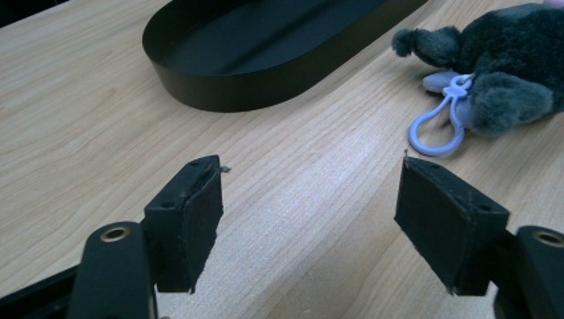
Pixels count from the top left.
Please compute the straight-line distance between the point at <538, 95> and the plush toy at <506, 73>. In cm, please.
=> 1.8 cm.
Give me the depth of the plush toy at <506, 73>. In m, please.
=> 0.144 m.
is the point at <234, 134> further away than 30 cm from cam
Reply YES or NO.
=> NO.
